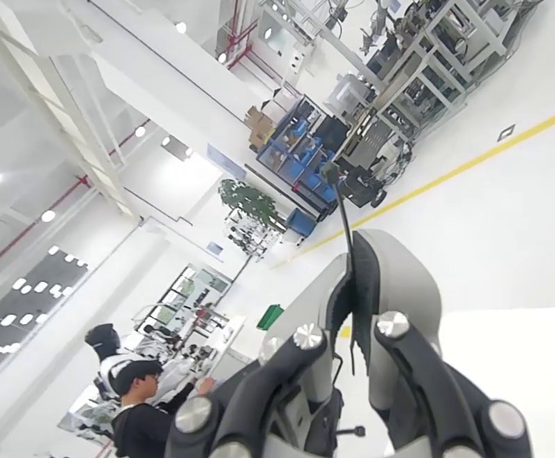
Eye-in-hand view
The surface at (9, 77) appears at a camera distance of 602 centimeters.
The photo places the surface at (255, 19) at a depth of 713 centimeters.
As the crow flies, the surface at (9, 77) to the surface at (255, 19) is 429 centimeters.
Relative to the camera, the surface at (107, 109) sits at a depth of 705 centimeters.
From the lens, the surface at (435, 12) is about 306 centimeters away.
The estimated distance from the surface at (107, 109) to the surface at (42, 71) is 124 centimeters.
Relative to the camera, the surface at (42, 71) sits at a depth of 586 centimeters.
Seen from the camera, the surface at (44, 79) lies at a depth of 597 centimeters.
